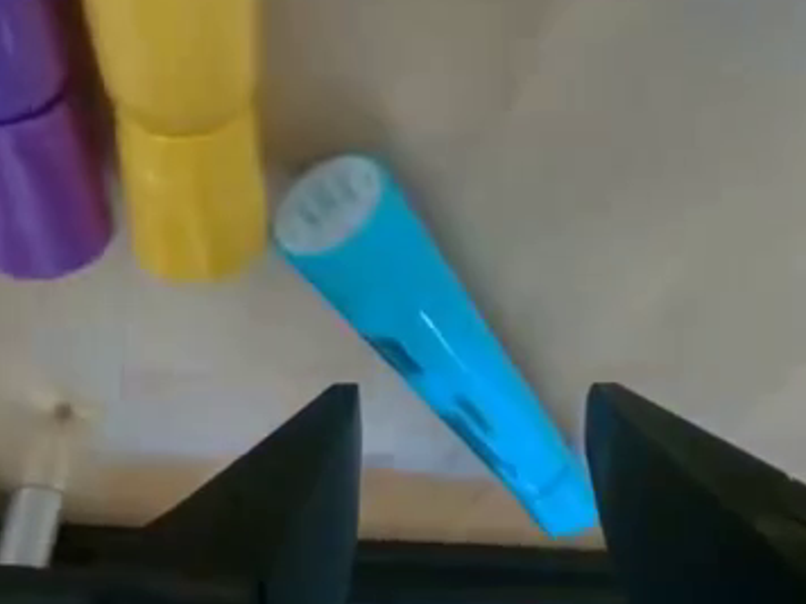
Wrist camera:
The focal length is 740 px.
Seen from the hand camera, aiming at the light-blue plastic marker @ <429, 338> calls for a shift up.
